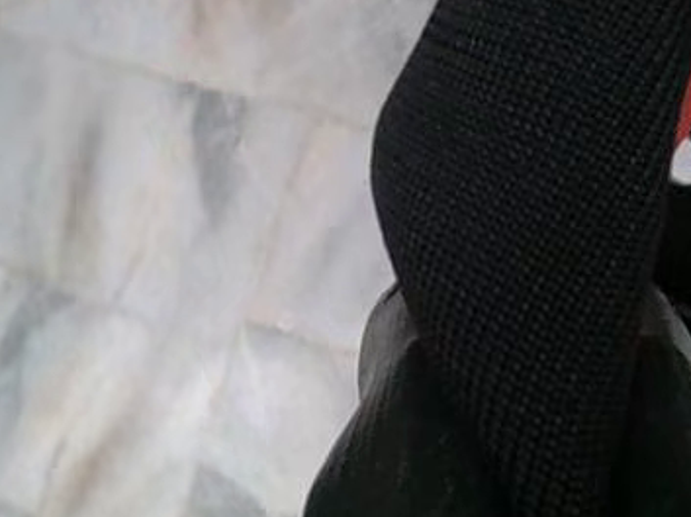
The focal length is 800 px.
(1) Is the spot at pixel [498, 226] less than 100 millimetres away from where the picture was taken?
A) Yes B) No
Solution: A
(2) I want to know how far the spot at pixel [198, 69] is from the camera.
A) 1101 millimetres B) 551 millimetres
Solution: A
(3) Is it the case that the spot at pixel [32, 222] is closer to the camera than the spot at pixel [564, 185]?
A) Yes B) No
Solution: B
